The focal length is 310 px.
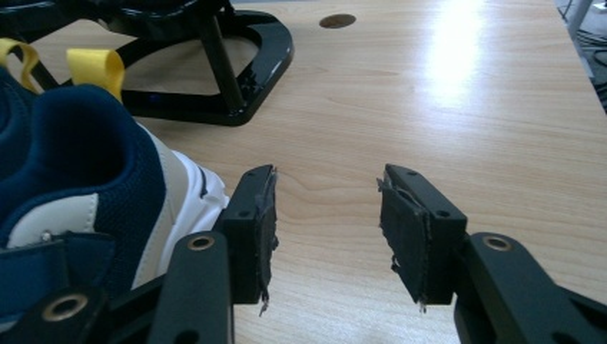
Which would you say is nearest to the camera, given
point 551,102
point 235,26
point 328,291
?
point 328,291

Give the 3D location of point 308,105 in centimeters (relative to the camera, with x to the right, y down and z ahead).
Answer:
(0.5, -6.1, 28.8)

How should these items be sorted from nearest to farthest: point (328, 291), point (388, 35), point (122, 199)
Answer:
point (122, 199), point (328, 291), point (388, 35)

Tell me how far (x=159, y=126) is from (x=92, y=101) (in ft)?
0.54

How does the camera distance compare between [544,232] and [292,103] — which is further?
[292,103]

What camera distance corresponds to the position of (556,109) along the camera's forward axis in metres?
0.24

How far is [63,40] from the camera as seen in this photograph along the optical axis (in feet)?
1.75

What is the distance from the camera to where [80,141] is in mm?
153

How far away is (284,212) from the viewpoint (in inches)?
8.14

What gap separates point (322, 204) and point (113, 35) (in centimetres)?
51.6

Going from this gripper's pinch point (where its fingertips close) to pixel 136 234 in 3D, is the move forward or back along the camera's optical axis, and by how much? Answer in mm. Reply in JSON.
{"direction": "forward", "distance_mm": 21}

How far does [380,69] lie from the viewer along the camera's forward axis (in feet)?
1.03

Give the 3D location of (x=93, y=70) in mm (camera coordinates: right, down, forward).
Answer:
(-101, -49, 149)

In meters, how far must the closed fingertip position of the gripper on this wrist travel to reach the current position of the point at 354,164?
0.12

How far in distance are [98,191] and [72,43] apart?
1.790ft

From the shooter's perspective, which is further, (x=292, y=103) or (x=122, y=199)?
(x=292, y=103)

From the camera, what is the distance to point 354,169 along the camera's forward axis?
224 millimetres

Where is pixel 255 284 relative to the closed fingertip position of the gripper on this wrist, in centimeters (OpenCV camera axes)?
(-2.1, 2.1, -3.5)

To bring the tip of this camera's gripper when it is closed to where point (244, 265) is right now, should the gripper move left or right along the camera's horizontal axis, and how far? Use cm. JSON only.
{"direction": "left", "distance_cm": 2.3}

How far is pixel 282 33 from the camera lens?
38.1 centimetres

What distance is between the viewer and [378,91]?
289 mm

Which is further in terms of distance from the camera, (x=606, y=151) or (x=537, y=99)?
(x=537, y=99)

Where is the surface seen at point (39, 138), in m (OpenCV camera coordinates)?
(-0.126, -0.016, 0.148)

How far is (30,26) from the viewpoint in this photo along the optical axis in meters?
0.28

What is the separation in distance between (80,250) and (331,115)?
20.8 centimetres

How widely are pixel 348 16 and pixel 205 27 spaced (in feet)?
0.84
